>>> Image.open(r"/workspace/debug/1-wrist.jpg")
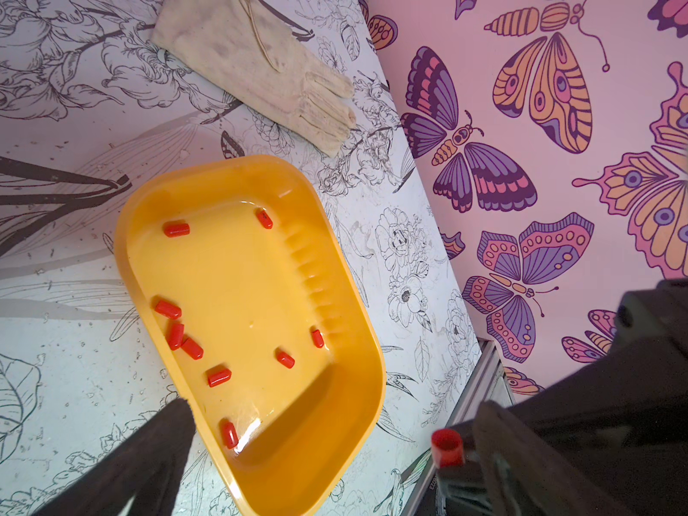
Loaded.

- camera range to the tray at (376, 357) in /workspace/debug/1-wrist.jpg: 293 millimeters
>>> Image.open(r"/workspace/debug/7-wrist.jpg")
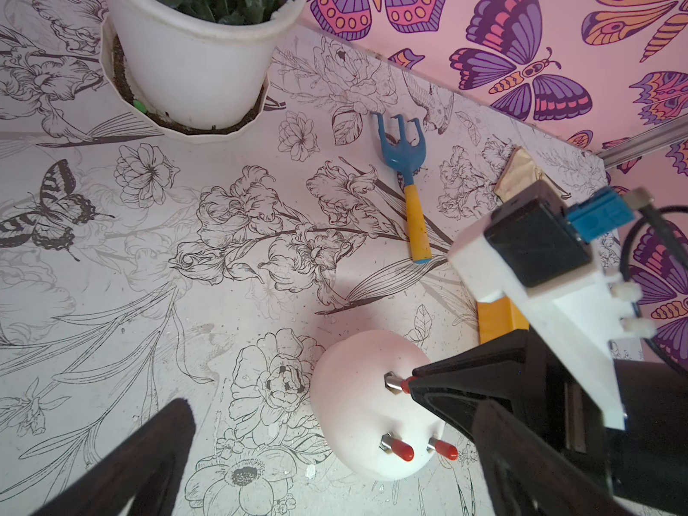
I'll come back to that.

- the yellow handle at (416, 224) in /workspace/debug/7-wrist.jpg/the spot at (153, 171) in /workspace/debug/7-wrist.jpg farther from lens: The yellow handle at (416, 224) in /workspace/debug/7-wrist.jpg
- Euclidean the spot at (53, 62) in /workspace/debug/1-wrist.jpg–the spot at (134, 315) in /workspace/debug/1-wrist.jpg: 184 millimeters
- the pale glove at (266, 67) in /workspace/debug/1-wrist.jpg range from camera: 337 millimeters
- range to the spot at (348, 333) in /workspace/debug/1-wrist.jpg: 309 millimeters
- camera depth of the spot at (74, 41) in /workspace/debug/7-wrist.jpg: 275 millimeters
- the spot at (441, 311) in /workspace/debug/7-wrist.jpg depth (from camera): 410 millimeters
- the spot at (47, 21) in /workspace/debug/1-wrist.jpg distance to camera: 205 millimeters
